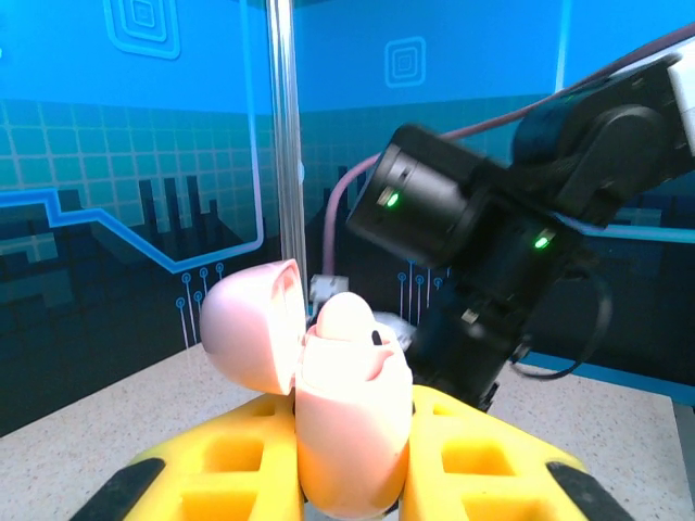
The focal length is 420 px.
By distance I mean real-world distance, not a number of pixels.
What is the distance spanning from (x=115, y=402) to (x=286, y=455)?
24.74 inches

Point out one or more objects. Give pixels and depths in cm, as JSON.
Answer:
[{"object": "open pale pink charging case", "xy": [350, 418], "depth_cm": 6.4}]

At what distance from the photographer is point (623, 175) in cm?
20.0

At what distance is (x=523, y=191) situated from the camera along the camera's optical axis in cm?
21.8

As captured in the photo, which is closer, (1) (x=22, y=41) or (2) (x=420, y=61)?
(1) (x=22, y=41)

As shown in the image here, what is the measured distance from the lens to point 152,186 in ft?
2.158

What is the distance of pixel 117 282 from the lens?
0.627 metres

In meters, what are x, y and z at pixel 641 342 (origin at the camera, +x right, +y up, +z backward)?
(0.438, -0.123, -0.624)

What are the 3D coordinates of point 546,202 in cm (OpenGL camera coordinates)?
(10.1, 2.9, -21.4)

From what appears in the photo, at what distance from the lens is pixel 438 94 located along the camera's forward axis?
0.704 meters

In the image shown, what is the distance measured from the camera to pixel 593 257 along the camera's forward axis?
23.4cm

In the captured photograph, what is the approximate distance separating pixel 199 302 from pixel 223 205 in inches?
7.13

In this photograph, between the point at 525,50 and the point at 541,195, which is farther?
the point at 525,50

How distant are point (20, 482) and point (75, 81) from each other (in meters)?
0.482

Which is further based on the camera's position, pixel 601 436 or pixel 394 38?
pixel 394 38

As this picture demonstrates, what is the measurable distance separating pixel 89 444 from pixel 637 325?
76.0 cm

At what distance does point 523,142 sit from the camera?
0.812ft

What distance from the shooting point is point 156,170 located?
2.172 ft
